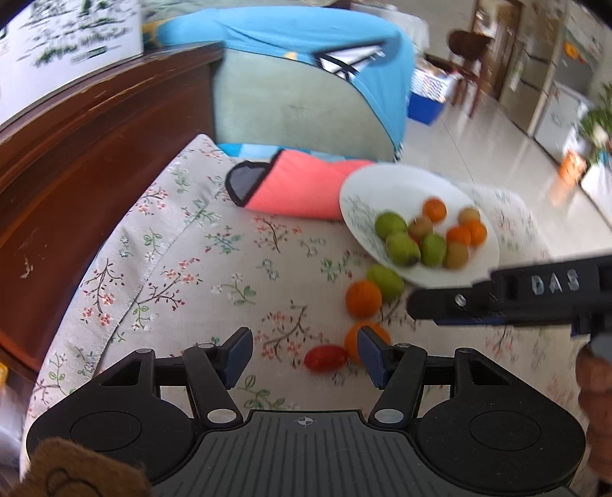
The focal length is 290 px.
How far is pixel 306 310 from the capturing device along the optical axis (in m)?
0.23

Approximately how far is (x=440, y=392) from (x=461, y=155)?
151.5 cm

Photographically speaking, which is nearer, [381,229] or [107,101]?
[107,101]

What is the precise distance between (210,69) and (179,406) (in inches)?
18.45

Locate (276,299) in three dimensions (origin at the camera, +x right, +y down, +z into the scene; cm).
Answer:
(-2.5, 3.0, 23.9)

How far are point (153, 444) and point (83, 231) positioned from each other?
242 millimetres

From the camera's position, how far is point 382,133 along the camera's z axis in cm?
41.0

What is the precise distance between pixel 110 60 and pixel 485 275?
0.48m

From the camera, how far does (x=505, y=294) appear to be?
0.10m

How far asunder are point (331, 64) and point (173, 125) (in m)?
0.24

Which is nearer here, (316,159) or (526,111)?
(316,159)

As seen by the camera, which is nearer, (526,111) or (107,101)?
(107,101)

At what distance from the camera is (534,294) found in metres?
0.09

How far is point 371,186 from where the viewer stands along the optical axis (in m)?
0.34

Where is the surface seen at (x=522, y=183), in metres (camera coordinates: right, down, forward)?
(1.243, -0.465, 1.251)

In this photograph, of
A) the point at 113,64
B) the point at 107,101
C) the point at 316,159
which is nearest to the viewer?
the point at 107,101

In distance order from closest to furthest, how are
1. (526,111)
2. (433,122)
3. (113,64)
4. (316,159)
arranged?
(113,64)
(316,159)
(433,122)
(526,111)

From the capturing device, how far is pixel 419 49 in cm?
173.1

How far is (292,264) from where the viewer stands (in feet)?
0.87

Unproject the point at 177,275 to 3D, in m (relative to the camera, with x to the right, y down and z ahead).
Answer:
(-0.121, 0.010, 0.249)

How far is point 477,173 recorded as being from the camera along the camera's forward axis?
1.20 meters

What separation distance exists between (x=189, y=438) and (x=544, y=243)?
503 millimetres

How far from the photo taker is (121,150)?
0.23m
